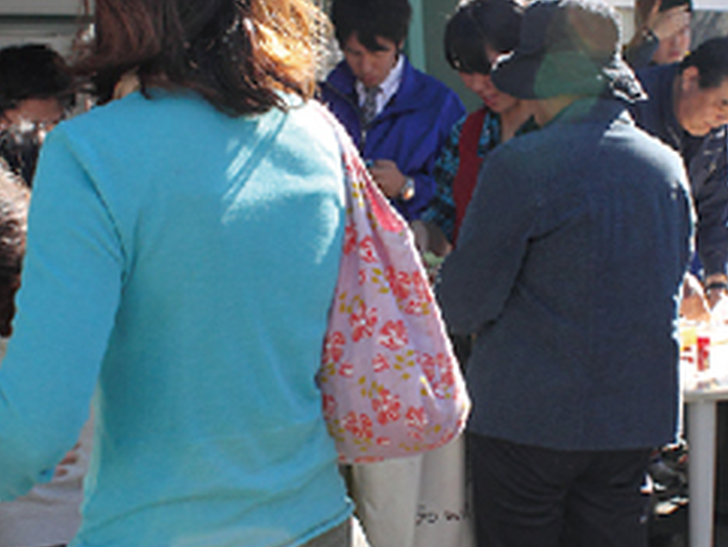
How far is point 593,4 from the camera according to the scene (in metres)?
2.64

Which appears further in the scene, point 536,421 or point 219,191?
point 536,421

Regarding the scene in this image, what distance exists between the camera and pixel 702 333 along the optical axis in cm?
407

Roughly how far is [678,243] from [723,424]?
2557mm

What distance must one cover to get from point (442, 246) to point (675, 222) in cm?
130

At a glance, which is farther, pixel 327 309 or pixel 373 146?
pixel 373 146

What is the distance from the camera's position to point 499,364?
2.65m

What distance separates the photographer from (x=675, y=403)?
2669mm

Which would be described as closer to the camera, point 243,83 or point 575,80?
point 243,83

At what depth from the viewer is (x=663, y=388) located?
2617mm

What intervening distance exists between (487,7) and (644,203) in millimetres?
1150

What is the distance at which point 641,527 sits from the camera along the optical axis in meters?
2.71

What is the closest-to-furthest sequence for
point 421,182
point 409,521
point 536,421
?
point 536,421 < point 409,521 < point 421,182

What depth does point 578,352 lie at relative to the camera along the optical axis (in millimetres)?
2551

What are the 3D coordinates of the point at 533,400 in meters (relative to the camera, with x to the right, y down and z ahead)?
(0.35, 0.26, 2.58)

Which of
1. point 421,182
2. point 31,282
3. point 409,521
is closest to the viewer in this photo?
point 31,282

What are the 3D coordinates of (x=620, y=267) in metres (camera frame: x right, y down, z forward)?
(0.53, -0.01, 2.54)

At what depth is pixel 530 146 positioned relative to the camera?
2.55m

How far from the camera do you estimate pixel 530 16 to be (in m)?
2.67

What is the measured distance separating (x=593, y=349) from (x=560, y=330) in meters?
0.08

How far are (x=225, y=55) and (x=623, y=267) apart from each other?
132cm

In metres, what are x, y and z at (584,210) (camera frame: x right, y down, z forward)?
(0.45, -0.13, 2.51)

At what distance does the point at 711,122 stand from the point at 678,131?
30 centimetres
